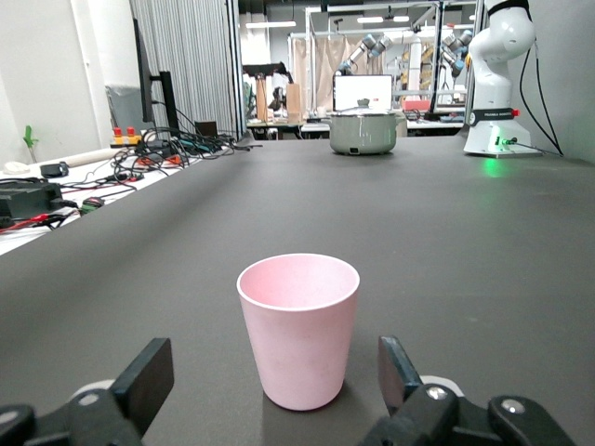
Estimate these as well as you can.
Input: If I'm looking through this camera, how far away is the spot at pixel (228,202)?
Output: About 0.725 meters.
Input: Estimate how far from the lens the spot at pixel (244,289) is.
Output: About 0.224 meters.
Input: Tell me whether the cup @ (297,324) is closer to the camera than the spot at pixel (194,103). Write 1 for yes and 0 for no.
Output: 1
Input: Is the spot at pixel (11,137) out past 6 meters from the camera? Write 1 for yes and 0 for no.
Output: 0
Input: Tell me how far into the scene the spot at pixel (570,250) sits, measured from the camera.
Output: About 0.443 meters.
Input: Is it the spot at pixel (129,164) or the spot at pixel (28,35) that's farther from the camera?
Output: The spot at pixel (28,35).
